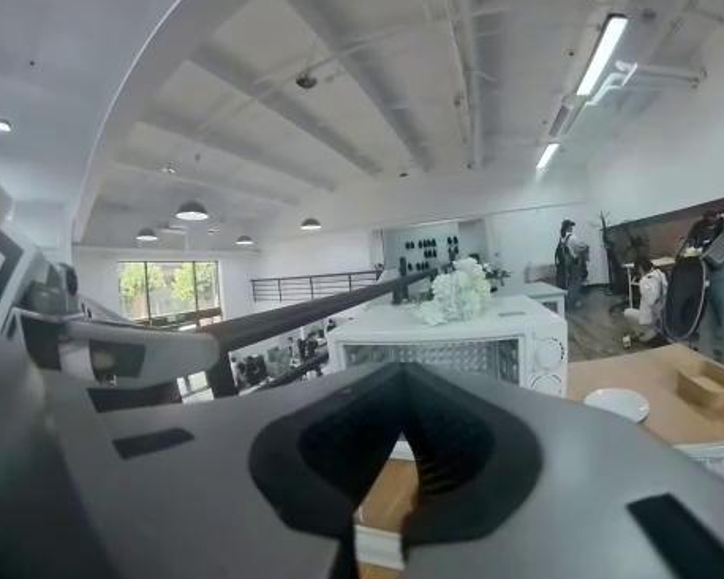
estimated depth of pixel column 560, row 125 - 200cm
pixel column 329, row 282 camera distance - 648cm
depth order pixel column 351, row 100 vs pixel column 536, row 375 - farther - Pixel column 351, row 100
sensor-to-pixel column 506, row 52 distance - 158cm
